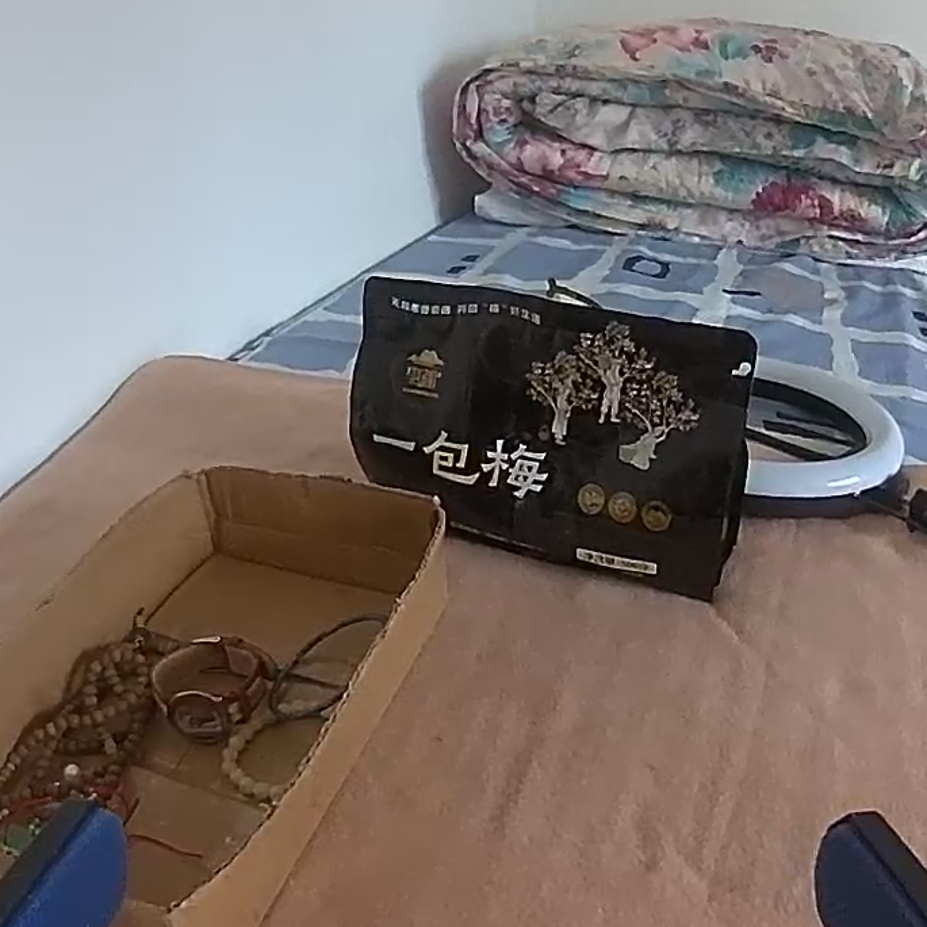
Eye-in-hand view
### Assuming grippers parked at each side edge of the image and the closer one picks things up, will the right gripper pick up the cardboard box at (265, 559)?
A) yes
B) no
B

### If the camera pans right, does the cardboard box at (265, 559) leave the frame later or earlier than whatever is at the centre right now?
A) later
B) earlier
B

